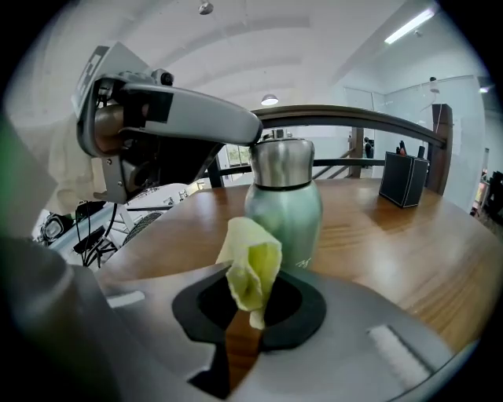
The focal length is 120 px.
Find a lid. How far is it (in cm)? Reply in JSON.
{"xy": [281, 162], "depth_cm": 7.6}
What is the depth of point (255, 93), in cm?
414.2
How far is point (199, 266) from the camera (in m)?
0.15
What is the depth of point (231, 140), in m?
0.08
